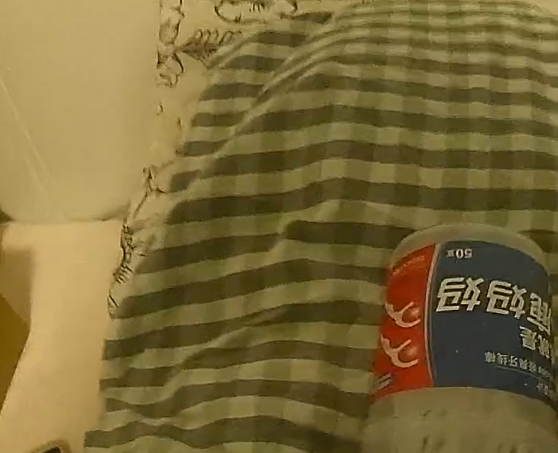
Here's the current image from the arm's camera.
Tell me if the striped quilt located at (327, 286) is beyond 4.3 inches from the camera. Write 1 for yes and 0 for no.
1
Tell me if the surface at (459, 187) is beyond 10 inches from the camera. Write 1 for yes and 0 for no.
0
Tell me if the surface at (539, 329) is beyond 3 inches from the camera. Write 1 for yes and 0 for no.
1
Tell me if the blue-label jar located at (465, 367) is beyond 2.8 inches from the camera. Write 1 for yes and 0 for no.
1
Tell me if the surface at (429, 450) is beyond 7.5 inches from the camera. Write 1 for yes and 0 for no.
0
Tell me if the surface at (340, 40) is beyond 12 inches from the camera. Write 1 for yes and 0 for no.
0
